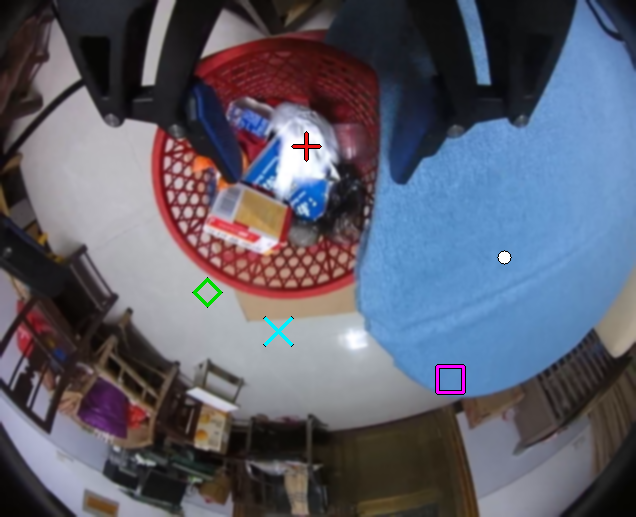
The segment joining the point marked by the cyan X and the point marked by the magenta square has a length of 94.8 cm.
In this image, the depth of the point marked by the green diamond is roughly 98.7 cm.
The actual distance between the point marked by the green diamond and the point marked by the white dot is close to 106.6 cm.
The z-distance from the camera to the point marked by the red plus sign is 20.8 cm.
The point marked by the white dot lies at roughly 17.3 cm from the camera.
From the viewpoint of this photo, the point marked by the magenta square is 28.2 cm away.
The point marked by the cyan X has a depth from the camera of 111.8 cm.
